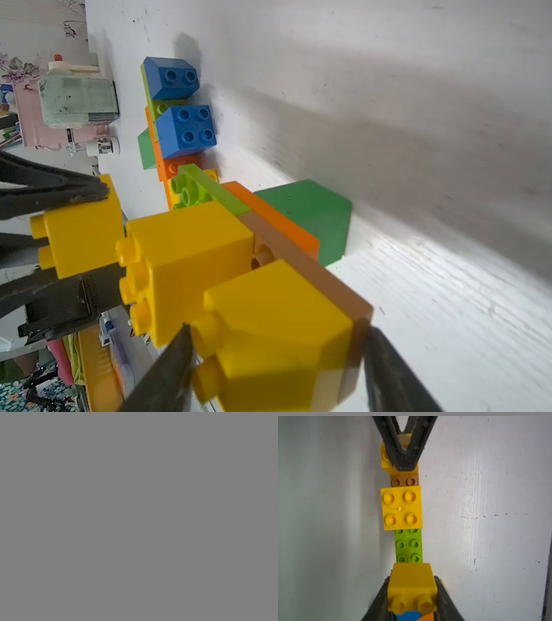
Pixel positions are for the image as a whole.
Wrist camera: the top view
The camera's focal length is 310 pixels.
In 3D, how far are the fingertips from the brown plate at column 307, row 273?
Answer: 2.5 cm
